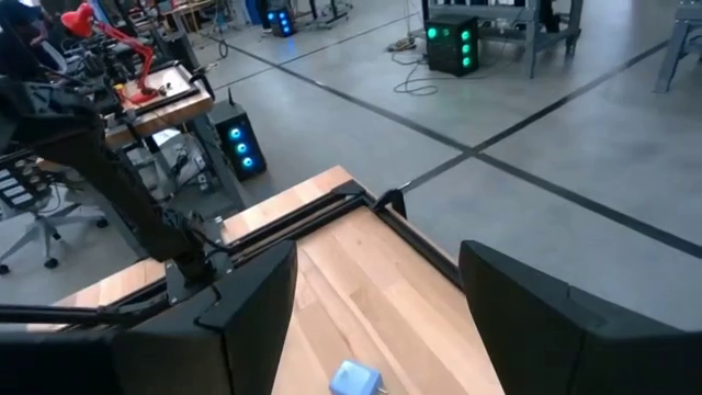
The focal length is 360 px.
[request] camera to the spot at x=263, y=140 distance pls
I need it in m.
[reply] ~3.20 metres
[request] camera to the spot at x=241, y=33 distance pls
I need it in m.
[reply] ~6.85 metres
[request] camera to the spot at x=238, y=18 distance pls
I need it in m.
[reply] ~6.75 metres
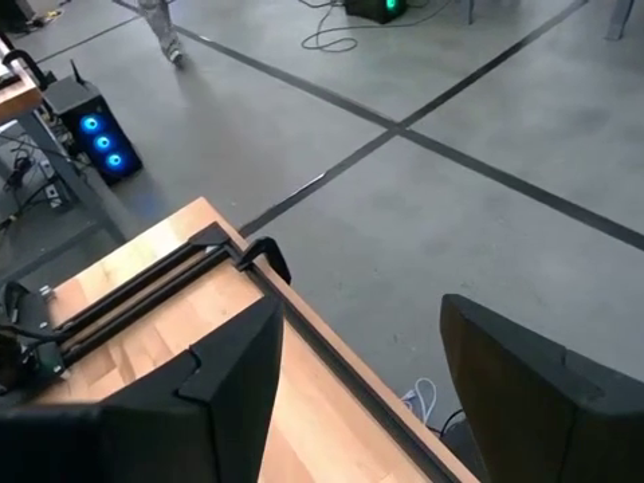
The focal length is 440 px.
[request] camera to the spot at x=67, y=34 distance pls
I need it in m.
[reply] ~4.68 metres
[request] camera to the spot at x=294, y=209 distance pls
I need it in m.
[reply] ~2.10 metres
[request] camera to the spot at x=442, y=421 distance pls
I need it in m.
[reply] ~1.31 metres
